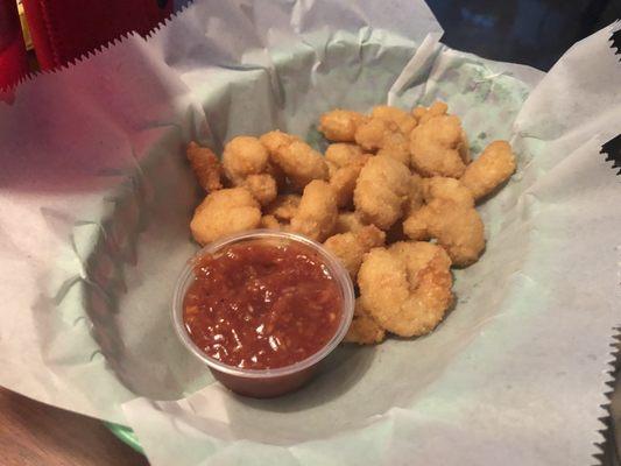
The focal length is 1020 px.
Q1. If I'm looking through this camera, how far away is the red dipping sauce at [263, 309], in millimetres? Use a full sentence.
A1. The red dipping sauce at [263, 309] lies at roughly 360 millimetres from the camera.

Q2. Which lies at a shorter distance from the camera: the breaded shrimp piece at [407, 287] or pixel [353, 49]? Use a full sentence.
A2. Weighing the breaded shrimp piece at [407, 287] against pixel [353, 49] for camera distance, the nearer is the breaded shrimp piece at [407, 287].

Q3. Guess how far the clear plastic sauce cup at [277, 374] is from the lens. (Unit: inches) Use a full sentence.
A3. The clear plastic sauce cup at [277, 374] lies at roughly 13.8 inches from the camera.

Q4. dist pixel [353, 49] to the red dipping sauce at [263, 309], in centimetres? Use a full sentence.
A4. The segment joining pixel [353, 49] and the red dipping sauce at [263, 309] has a length of 14.6 centimetres.

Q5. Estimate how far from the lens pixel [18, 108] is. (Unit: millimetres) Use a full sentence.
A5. The camera sees pixel [18, 108] at a depth of 366 millimetres.

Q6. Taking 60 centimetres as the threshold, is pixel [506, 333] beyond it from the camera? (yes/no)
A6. No.

